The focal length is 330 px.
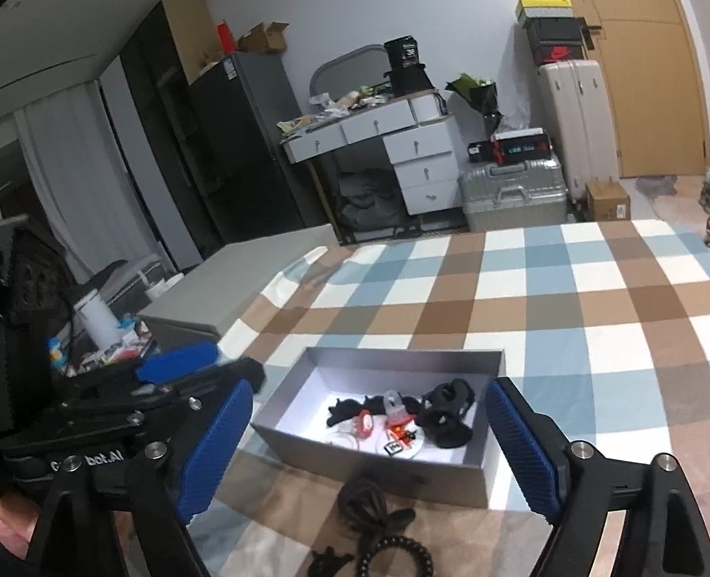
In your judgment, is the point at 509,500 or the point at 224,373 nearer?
the point at 224,373

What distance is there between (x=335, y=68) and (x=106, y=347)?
199.4cm

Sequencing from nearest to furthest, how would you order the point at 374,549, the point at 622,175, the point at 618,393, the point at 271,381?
the point at 374,549 < the point at 618,393 < the point at 271,381 < the point at 622,175

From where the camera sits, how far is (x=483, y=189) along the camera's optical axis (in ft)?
4.30

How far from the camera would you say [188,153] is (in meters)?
2.24

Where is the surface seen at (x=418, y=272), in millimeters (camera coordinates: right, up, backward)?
(96, 24, -497)

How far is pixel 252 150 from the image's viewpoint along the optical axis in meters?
1.92

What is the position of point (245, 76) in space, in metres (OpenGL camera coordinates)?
(-0.686, 1.287, -1.657)

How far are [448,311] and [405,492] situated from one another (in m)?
0.23

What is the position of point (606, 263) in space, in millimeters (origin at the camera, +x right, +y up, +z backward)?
(320, 33, -336)

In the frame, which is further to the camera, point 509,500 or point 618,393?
point 618,393

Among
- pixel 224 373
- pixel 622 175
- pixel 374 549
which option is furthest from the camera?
pixel 622 175

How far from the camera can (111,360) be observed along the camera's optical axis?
2.818 ft

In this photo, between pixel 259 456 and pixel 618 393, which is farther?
pixel 259 456

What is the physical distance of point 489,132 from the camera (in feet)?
5.34

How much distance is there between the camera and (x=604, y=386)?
211 millimetres

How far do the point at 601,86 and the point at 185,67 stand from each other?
2.54 meters

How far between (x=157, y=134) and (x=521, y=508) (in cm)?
309.5

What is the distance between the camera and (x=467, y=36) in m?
1.44

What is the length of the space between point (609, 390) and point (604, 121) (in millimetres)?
1487

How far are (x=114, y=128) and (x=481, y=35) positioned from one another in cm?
320.7

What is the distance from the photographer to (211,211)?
245.4cm

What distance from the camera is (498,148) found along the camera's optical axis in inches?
47.21
